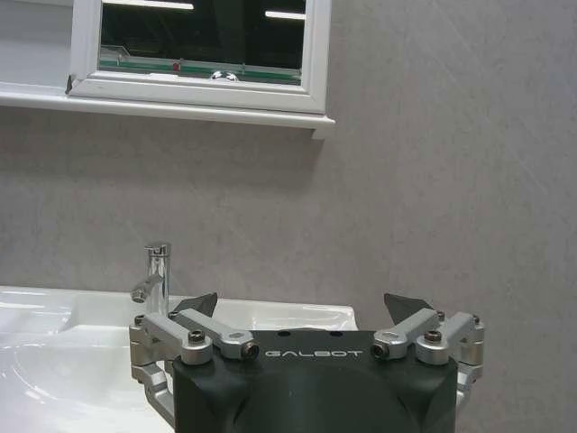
point (376, 228) z distance from camera	764 mm.
distance camera to point (407, 243)	767 mm.
sensor-to-point (407, 39) distance	758 mm.
point (52, 275) z-depth	742 mm.
camera-to-point (361, 274) distance	765 mm.
depth at point (535, 299)	773 mm.
point (187, 50) distance to camera	676 mm.
